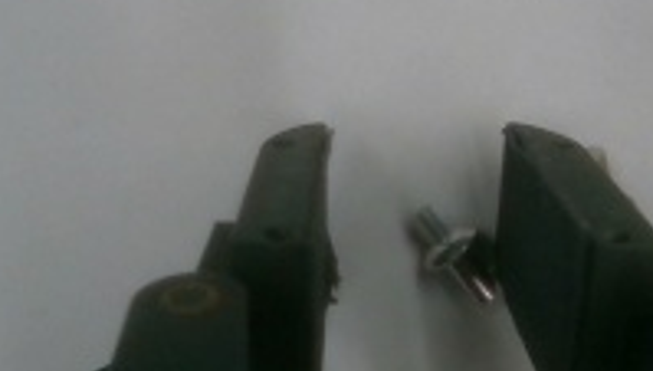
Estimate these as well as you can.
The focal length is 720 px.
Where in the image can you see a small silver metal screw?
(451, 254)

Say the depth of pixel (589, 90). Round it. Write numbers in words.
four inches

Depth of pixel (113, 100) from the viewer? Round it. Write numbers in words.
five inches

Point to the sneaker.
sneaker not found

